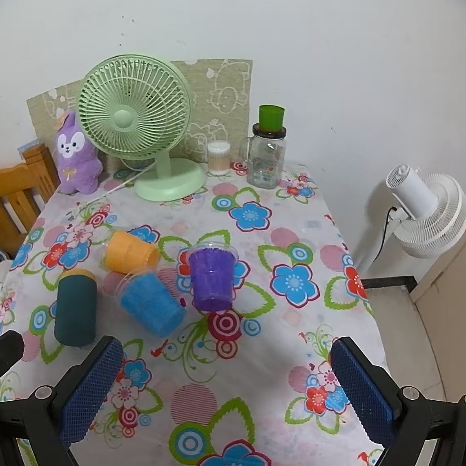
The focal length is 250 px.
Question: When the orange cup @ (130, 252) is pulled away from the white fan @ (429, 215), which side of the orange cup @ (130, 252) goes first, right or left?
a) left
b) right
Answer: a) left

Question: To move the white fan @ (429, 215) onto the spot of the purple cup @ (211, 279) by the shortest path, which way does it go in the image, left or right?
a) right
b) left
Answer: b) left

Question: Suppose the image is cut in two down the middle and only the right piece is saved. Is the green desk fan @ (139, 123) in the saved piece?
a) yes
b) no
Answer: b) no

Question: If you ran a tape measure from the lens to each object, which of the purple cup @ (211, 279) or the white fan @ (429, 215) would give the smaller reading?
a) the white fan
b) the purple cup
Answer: b) the purple cup

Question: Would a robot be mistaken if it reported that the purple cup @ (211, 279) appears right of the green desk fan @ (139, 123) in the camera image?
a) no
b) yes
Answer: a) no

